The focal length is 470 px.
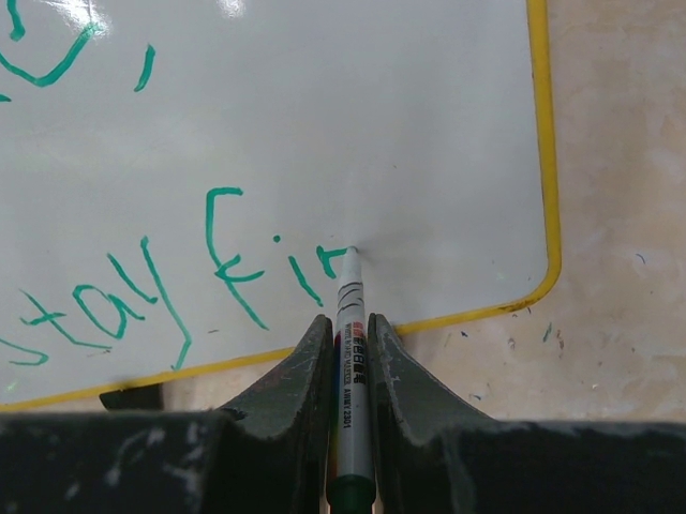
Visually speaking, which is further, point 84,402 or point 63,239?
point 84,402

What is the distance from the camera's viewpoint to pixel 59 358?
0.266m

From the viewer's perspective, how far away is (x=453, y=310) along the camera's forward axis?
0.219 m

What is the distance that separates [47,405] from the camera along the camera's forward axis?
12.01 inches

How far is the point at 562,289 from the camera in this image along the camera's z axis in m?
0.248

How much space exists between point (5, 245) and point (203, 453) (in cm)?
23.8

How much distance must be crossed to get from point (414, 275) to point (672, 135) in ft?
0.592

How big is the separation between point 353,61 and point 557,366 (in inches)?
7.27

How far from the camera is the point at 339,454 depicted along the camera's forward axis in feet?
0.304

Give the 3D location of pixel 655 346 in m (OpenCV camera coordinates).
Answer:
(0.161, 0.046, 0.228)

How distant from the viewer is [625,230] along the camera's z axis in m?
0.247

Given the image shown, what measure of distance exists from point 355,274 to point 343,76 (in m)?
0.071

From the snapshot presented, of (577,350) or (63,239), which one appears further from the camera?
(577,350)

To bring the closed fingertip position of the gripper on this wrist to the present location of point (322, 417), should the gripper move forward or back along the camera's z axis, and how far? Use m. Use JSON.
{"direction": "back", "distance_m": 0.060}

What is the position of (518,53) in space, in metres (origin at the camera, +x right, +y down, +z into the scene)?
(0.058, -0.068, 0.150)

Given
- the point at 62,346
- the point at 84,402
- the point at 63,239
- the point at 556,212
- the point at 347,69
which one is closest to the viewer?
the point at 347,69

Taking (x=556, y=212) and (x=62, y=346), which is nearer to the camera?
(x=556, y=212)

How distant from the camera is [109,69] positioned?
0.548ft

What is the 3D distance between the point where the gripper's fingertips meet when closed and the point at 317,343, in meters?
0.037

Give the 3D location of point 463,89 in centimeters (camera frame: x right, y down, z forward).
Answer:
(4.2, -5.8, 15.9)

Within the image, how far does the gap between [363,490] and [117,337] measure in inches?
8.15

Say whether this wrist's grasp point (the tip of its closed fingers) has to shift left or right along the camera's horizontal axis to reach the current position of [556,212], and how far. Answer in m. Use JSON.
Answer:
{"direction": "right", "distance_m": 0.083}

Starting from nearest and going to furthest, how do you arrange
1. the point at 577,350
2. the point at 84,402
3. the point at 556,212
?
the point at 556,212 → the point at 577,350 → the point at 84,402

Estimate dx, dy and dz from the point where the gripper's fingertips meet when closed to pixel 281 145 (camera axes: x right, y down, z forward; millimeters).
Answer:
(-27, -64, 29)

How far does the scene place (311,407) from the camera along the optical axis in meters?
0.079

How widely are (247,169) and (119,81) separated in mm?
53

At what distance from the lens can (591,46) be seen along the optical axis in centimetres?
28.1
